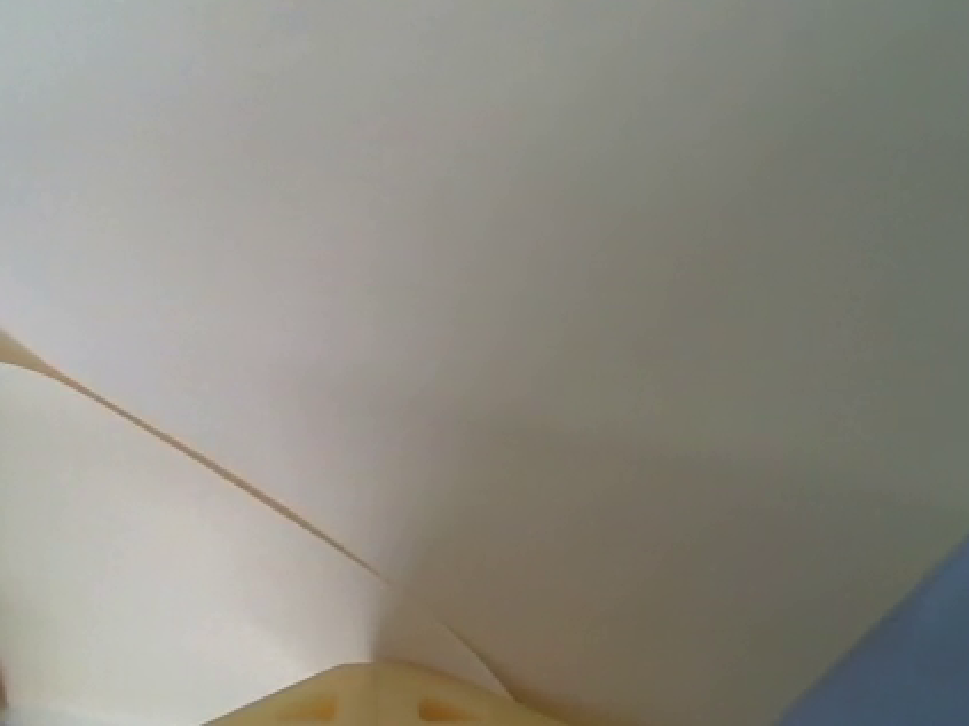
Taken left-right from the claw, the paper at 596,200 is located 14 millimeters right.
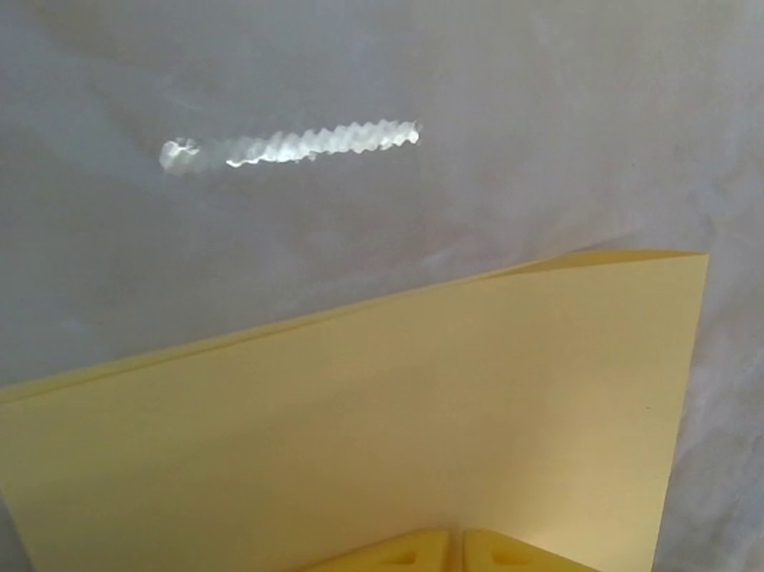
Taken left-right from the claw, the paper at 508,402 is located 8 millimeters right.
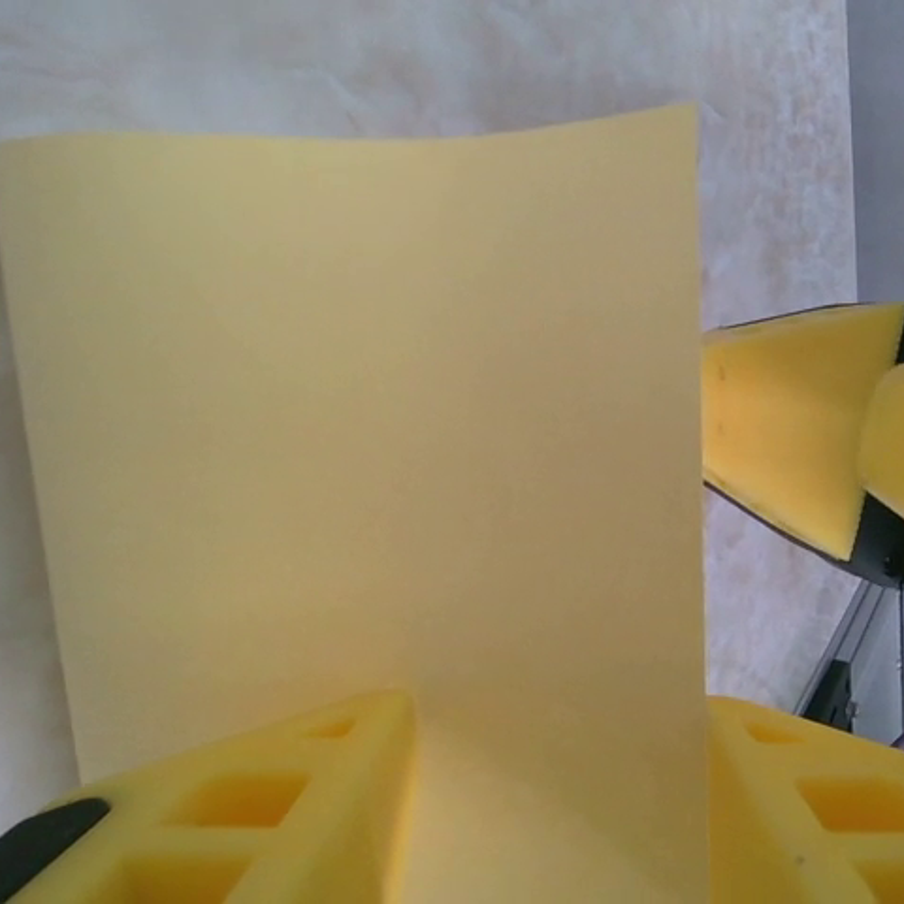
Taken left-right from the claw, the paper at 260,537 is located 43 millimeters left.
